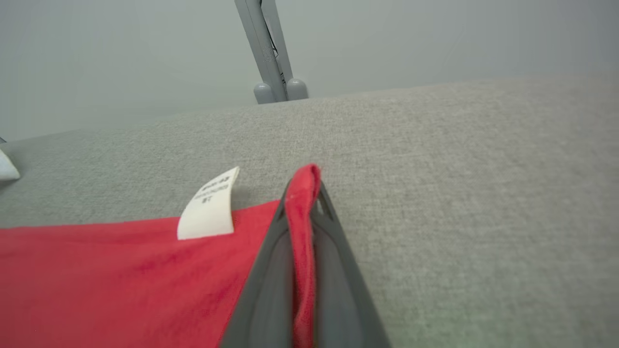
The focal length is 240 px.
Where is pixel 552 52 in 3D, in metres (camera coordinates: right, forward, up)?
(0.394, 0.359, 0.192)

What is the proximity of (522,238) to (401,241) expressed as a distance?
4.3 centimetres

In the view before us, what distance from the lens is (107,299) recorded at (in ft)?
0.27

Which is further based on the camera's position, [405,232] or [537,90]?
[537,90]

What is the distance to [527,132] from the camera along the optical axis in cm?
12.0

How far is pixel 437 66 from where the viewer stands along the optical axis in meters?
0.41

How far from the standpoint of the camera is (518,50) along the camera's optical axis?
1.199ft

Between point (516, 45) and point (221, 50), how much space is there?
0.50 meters

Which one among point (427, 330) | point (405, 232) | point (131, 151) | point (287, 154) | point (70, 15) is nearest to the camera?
point (427, 330)

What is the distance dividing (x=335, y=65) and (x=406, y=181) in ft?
1.24

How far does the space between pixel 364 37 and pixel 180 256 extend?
41.9 centimetres

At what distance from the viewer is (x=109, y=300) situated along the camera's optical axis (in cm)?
8.3

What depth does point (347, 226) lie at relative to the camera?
0.321 feet

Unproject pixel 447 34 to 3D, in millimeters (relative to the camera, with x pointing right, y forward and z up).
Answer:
(221, 368, 219)

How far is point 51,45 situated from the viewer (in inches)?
17.69

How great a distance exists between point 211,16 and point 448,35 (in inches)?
15.34

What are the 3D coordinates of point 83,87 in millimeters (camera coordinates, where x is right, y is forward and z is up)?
(-512, 518, 193)

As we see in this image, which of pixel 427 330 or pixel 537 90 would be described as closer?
pixel 427 330

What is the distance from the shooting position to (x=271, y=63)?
446 mm

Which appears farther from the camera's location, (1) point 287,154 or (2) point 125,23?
(2) point 125,23

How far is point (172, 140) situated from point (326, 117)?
11.4 centimetres

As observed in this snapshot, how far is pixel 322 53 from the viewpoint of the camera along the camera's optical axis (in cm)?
41.7

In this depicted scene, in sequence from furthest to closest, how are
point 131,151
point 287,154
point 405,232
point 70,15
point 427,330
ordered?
point 70,15 → point 131,151 → point 287,154 → point 405,232 → point 427,330
